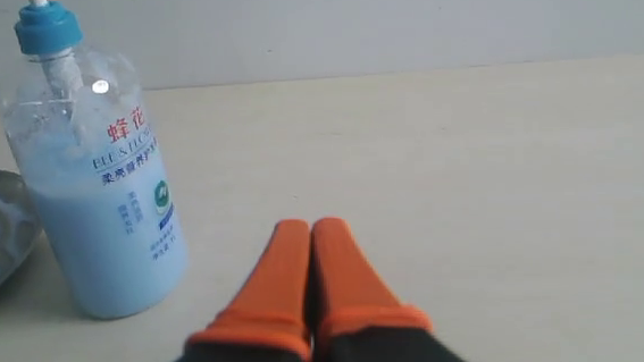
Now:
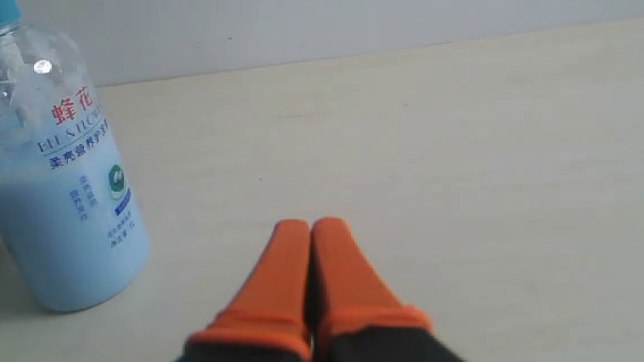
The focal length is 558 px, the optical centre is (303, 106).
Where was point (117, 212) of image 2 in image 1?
[160, 227]
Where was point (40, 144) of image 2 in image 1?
[94, 161]
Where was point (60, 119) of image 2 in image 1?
[115, 138]
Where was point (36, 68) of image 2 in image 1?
[95, 88]
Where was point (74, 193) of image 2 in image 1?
[122, 208]
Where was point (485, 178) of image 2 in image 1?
[521, 212]
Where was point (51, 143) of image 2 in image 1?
[105, 160]
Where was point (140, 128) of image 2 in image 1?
[179, 136]
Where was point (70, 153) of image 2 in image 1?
[122, 170]
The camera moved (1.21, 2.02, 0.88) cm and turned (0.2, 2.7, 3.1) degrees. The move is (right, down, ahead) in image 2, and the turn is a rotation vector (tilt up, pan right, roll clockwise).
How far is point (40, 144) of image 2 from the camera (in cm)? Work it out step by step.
In image 1: (94, 161)
Lens distortion: small
With the camera's turn undone = (94, 161) rotated by (-0.2, -2.7, -3.1) degrees = (67, 176)
Parallax in y = 176 - 144 = 32 px
Pixels from centre = 176 - 106 = 70 px
Depth = (focal length * move down - pixels from centre * move ahead) / parallax = (558 * 2.02 - 70 * 0.88) / 32 = (1127.16 - 61.6) / 32 = 1065.56 / 32 = 33.3 cm
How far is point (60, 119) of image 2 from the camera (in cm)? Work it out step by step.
In image 1: (115, 138)
Lens distortion: small
With the camera's turn undone = (115, 138) rotated by (-0.2, -2.7, -3.1) degrees = (87, 152)
Parallax in y = 152 - 119 = 33 px
Pixels from centre = 152 - 106 = 46 px
Depth = (focal length * move down - pixels from centre * move ahead) / parallax = (558 * 2.02 - 46 * 0.88) / 33 = (1127.16 - 40.48) / 33 = 1086.68 / 33 = 32.9 cm
